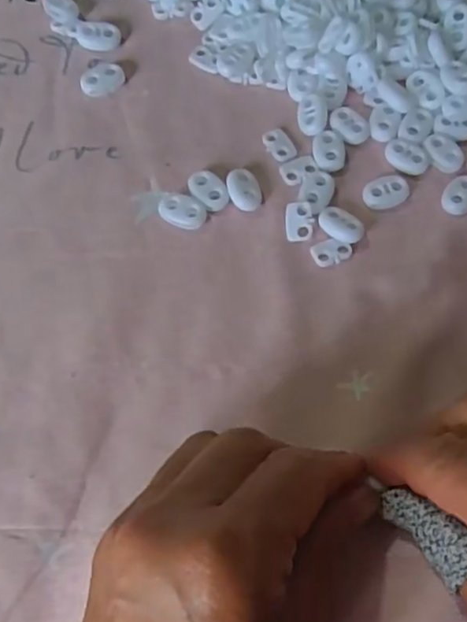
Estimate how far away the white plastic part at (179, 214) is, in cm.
29.4
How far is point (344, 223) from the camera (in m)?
0.29
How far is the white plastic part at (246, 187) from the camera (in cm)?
29.8
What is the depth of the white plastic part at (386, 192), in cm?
30.1
